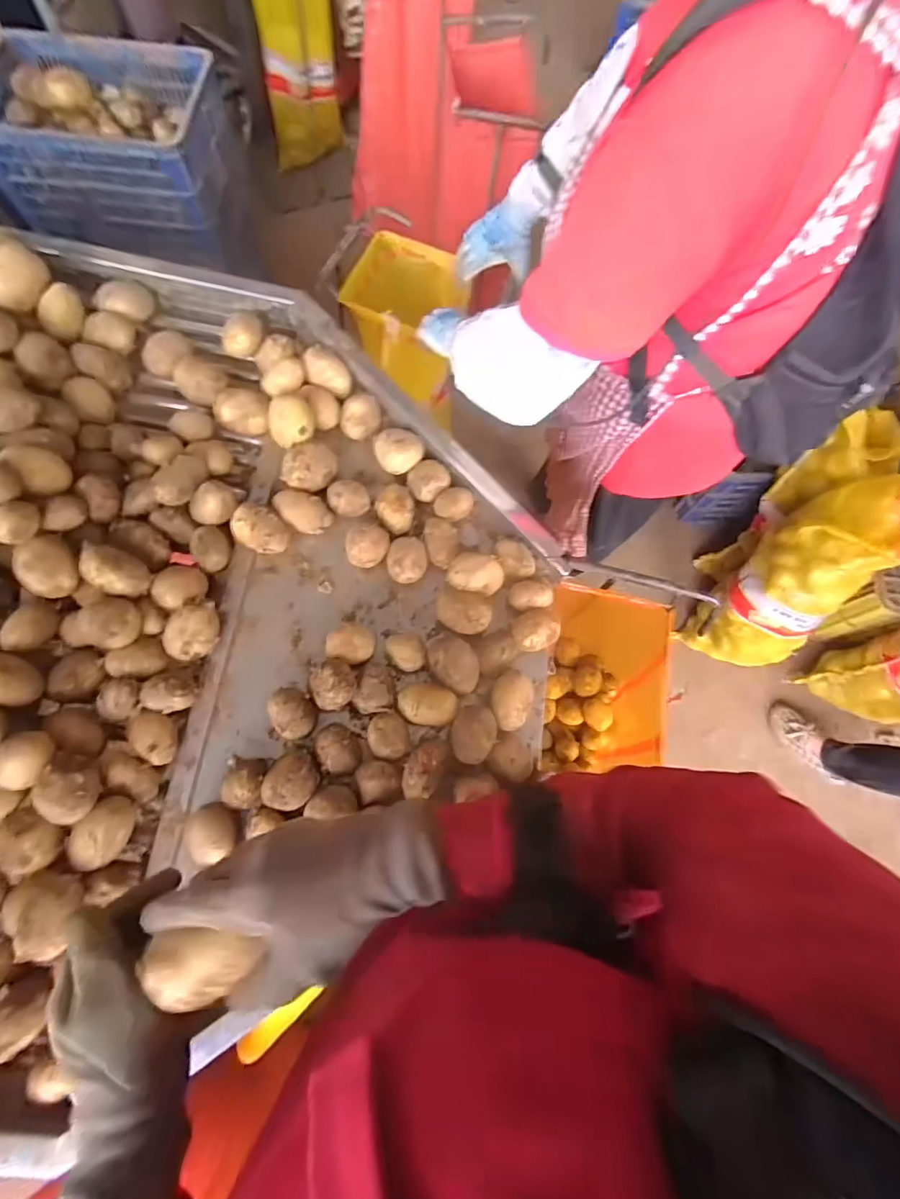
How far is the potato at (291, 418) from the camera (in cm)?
69.2
